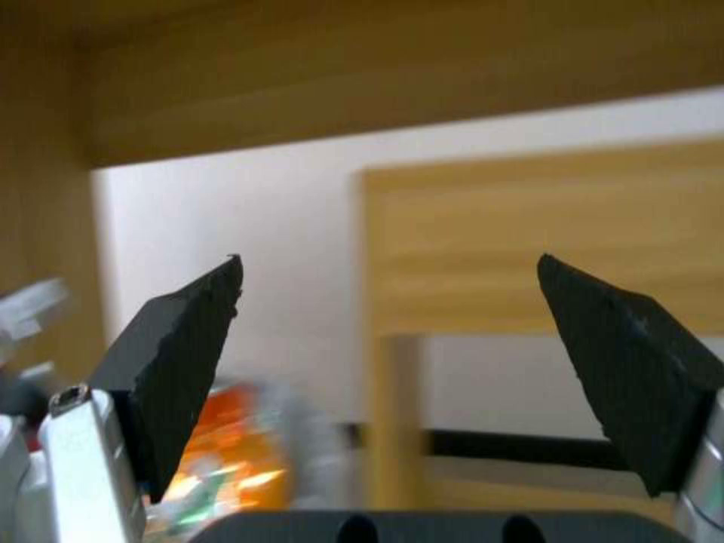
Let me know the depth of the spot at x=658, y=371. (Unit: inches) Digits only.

3.2

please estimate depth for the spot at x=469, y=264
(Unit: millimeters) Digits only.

254

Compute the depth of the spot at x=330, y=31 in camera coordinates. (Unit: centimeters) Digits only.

59.6

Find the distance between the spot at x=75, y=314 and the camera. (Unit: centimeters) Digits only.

70.4

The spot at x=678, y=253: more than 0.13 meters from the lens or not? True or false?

true

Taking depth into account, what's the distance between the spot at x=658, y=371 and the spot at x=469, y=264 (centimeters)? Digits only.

17.5

